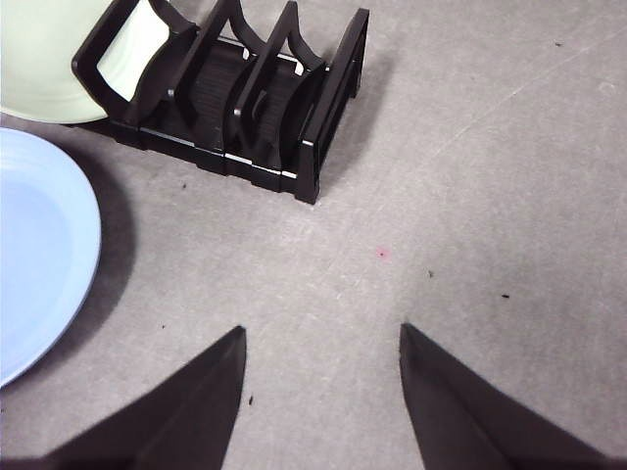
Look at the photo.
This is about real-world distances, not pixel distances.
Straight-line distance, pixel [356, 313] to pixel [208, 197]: 14.3 cm.
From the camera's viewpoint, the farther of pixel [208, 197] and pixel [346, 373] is pixel [208, 197].
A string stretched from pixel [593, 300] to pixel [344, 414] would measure 19.3 cm.
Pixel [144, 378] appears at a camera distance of 29.0 cm.
